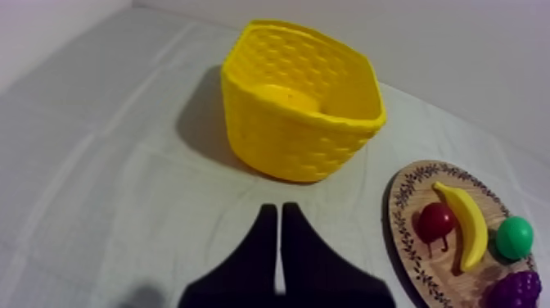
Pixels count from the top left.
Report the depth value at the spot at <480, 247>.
Approx. 354 millimeters
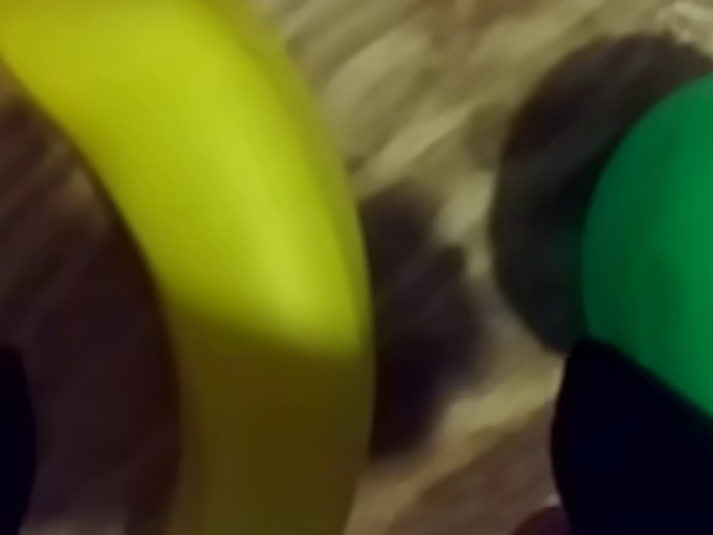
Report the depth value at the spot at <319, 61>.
Approx. 158 millimeters
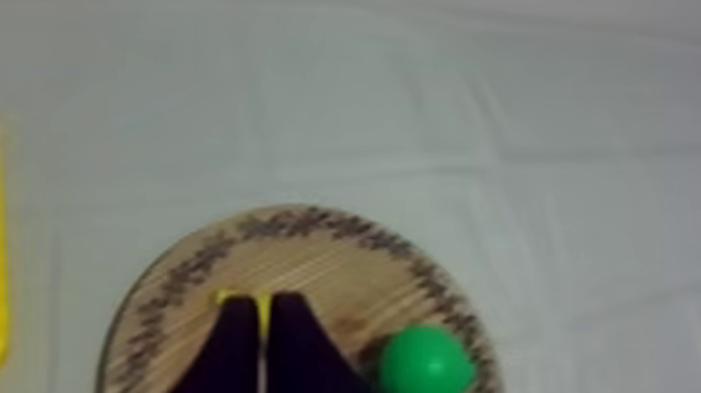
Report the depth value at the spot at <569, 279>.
Approx. 695 millimeters
